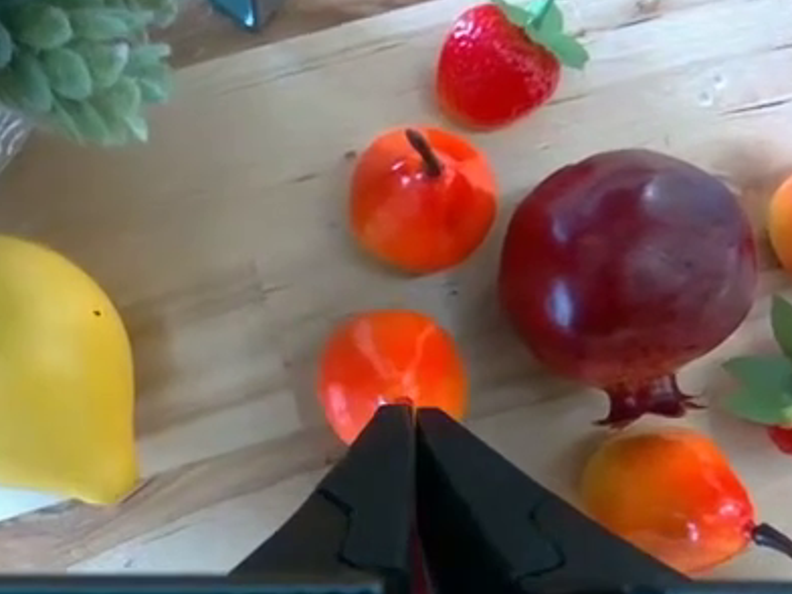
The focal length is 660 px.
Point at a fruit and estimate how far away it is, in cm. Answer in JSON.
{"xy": [627, 269], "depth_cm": 11.9}
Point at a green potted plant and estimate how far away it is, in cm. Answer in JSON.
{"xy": [11, 27], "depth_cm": 7.8}
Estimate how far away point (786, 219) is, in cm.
15.0
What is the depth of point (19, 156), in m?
0.154
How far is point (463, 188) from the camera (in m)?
0.134
